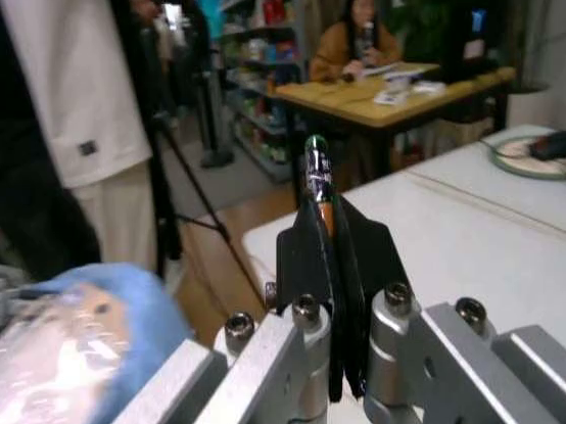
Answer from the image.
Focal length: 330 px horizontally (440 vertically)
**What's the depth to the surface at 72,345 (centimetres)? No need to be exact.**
24

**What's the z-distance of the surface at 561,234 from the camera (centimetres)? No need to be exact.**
50

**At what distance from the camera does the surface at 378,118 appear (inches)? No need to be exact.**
49

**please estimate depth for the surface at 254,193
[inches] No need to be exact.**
118

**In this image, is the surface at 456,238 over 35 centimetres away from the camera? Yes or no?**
Yes.

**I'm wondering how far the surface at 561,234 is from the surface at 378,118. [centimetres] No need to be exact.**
81

